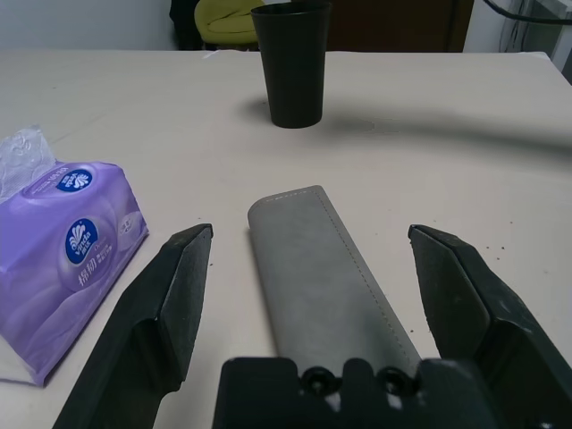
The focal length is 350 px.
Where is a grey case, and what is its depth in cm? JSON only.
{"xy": [332, 316], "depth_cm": 16.4}
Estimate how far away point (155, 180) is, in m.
0.33
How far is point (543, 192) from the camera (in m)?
0.27
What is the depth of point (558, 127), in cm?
35.1
